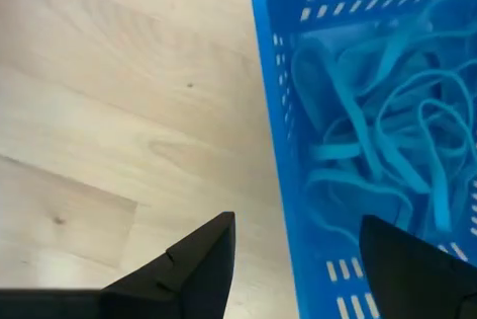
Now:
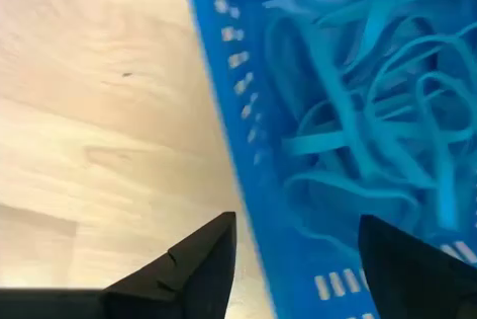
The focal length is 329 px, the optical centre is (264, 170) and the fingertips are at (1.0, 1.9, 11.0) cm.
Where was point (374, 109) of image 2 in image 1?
[381, 126]
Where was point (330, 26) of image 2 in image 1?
[353, 56]
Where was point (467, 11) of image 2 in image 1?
[467, 50]
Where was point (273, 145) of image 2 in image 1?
[300, 147]
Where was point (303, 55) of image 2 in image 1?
[325, 78]
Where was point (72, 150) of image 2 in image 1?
[139, 142]
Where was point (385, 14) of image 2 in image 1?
[399, 49]
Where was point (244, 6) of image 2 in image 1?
[288, 36]
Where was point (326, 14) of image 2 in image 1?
[351, 46]
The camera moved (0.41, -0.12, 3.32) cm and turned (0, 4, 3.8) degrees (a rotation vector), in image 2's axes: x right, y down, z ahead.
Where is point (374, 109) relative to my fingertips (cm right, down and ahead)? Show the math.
Same point in image 1: (381, 126)
Lens distortion: small, but the parallax is too slight for a reliable depth
Depth by eye ≈ 13.2 cm
Right of the camera = (x - centre x) * depth / focal length = (374 - 264) * 13.2 / 329 = 4.4 cm
Down from the camera = (y - centre y) * depth / focal length = (109 - 170) * 13.2 / 329 = -2.4 cm
Offset = (right, down, depth) - fingertips = (4.4, -2.4, 13.2) - (1.0, 1.9, 11.0) = (3.4, -4.3, 2.2) cm
If I closed now, would that point be between the fingertips? no
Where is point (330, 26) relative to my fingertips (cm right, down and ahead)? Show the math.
Same point in image 1: (353, 56)
Lens distortion: small
With the camera's turn undone = (353, 56) rotated by (0, -4, -3.8) degrees = (321, 53)
Disparity in y = 53 - 26 = 27 px
Pixels from centre = 53 - 170 = -117 px
Depth = (focal length * move down - pixels from centre * move ahead) / disparity = (329 * (-0.12) - (-117) * 3.32) / 27 = (-39.48 - (-388.44)) / 27 = 348.96 / 27 = 12.9 cm
Right of the camera = (x - centre x) * depth / focal length = (330 - 264) * 12.9 / 329 = 2.6 cm
Down from the camera = (y - centre y) * depth / focal length = (26 - 170) * 12.9 / 329 = -5.6 cm
Offset = (right, down, depth) - fingertips = (2.6, -5.6, 12.9) - (1.0, 1.9, 11.0) = (1.6, -7.5, 1.9) cm
If I closed now, would that point be between the fingertips? no
